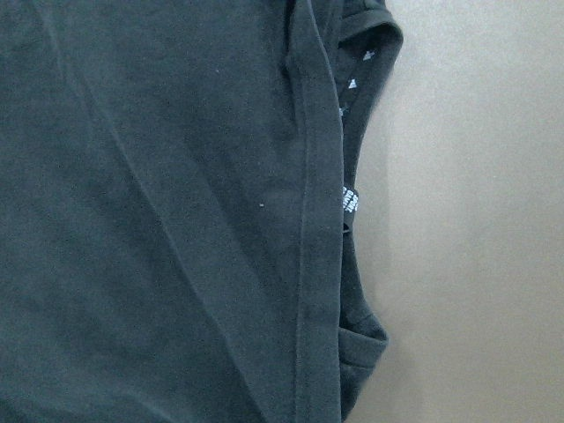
From this vantage point, how far off is the point at column 460, row 243 in centimeters? Roughly is fine. Say it as you would aloud.
Answer:
twenty-three centimetres
At what distance from the camera does the point at column 70, row 378 appear in centimeters? Roughly is fine. Say it as you would aloud.
Answer:
twenty-two centimetres
Estimate how far from the lens the point at column 392, row 15 is. In centimeters, please. Roughly is fine. Say it as you would aloud.
Answer:
twenty-six centimetres
Camera distance of the point at column 251, row 331 in centimeters? Roughly is fine. Say it as you would aloud.
Answer:
twenty-one centimetres
Tell me the distance between the point at column 374, row 211 and the point at column 392, row 15. In centimeters, please. Roughly is fine. Say it as you would aloud.
Answer:
thirteen centimetres
Say how far the point at column 70, row 378 is from the point at column 203, row 300. In centimeters, please. Roughly is fine. Say it as you would aloud.
Answer:
eight centimetres
Could you estimate how far the point at column 374, row 211 is from the camera in centimeters? Roughly is fine. Say it as you would aloud.
Answer:
twenty-four centimetres
